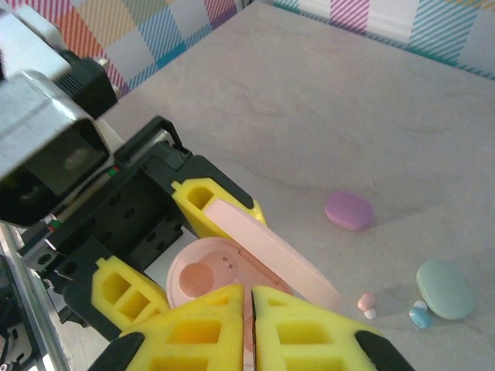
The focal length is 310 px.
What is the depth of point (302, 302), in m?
0.077
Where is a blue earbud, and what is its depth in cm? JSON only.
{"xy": [418, 317], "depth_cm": 31.1}
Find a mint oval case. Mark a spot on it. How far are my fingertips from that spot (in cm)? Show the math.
Where the fingertips would meet: at (248, 301), depth ~ 9.3 cm
Mint oval case: at (445, 288), depth ~ 30.6 cm
Ahead = object depth - fingertip depth = 30.6 - 9.3 = 21.3 cm
Right of the fingertips ~ 20.3 cm
Down from the fingertips ~ 6.9 cm
Total distance = sqrt(ahead**2 + right**2 + down**2) = sqrt(21.3**2 + 20.3**2 + 6.9**2) = 30.2 cm
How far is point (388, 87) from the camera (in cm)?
49.5
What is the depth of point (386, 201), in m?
0.395
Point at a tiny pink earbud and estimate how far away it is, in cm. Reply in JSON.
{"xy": [367, 302], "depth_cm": 33.0}
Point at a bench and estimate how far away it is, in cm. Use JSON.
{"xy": [348, 93], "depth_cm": 50.8}
